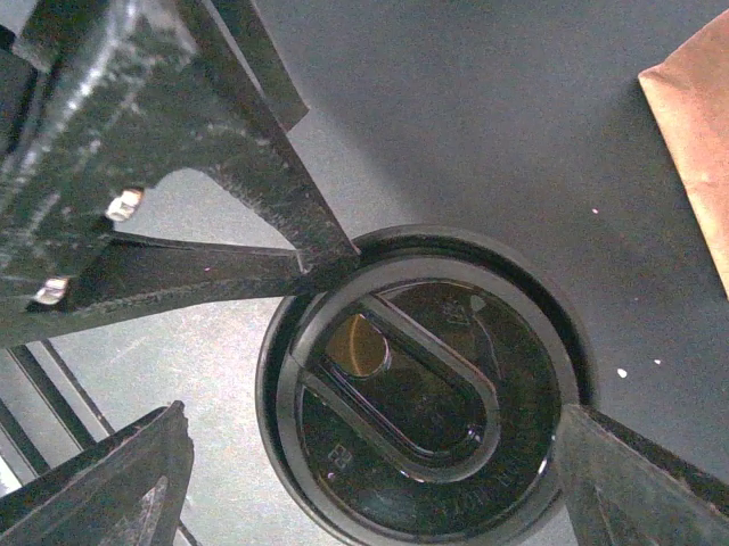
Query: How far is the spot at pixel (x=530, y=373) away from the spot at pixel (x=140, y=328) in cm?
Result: It comes to 20.5 cm.
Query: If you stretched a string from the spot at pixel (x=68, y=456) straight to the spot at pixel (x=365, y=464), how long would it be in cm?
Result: Around 20.9 cm, point to point.
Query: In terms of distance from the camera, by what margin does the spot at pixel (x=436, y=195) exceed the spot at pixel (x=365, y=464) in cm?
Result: Just about 11.1 cm.
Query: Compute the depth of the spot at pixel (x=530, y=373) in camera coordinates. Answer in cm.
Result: I'd estimate 11.1 cm.
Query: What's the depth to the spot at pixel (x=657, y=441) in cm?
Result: It's 21.2 cm away.
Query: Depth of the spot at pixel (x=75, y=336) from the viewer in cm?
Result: Approximately 24.2 cm.
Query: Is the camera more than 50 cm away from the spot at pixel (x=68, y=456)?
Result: No.
